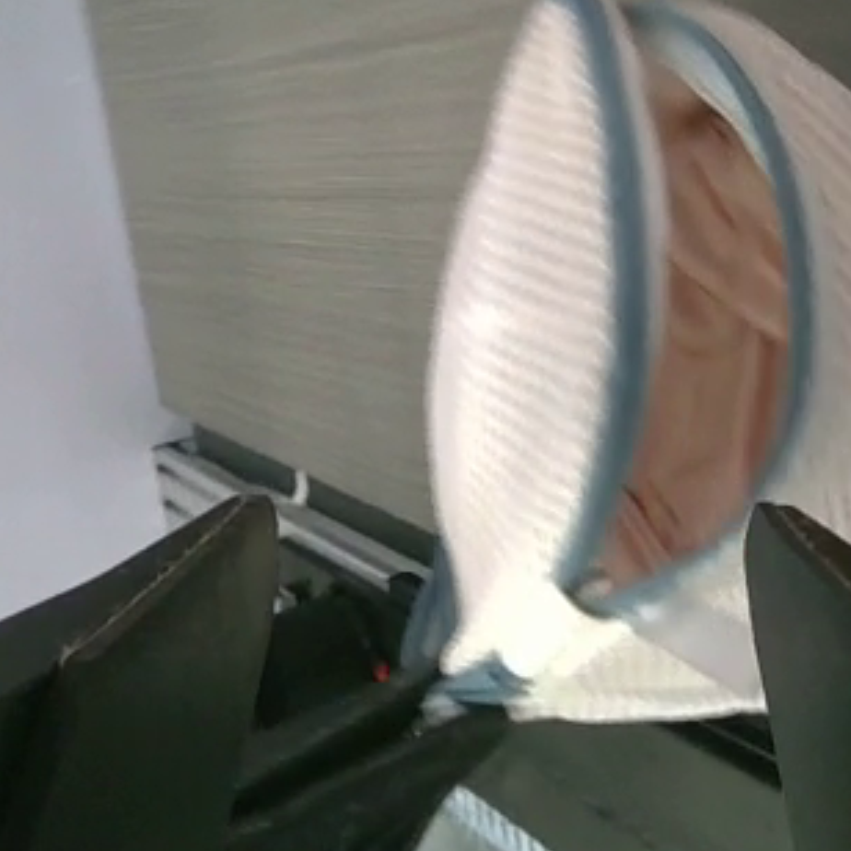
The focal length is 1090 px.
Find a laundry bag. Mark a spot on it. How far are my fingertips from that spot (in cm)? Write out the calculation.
Where the fingertips would meet: pixel (505, 525), depth ≈ 14.9 cm
Laundry bag: pixel (628, 285), depth ≈ 17.7 cm
Ahead = object depth - fingertip depth = 17.7 - 14.9 = 2.8 cm
Right of the fingertips ≈ 2.0 cm
Down from the fingertips ≈ -3.6 cm
Distance = √(ahead² + right² + down²) = √(2.8² + 2.0² + (-3.6)²) = 5.0 cm
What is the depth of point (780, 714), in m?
0.130
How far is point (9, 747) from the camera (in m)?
0.073
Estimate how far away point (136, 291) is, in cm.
77.7
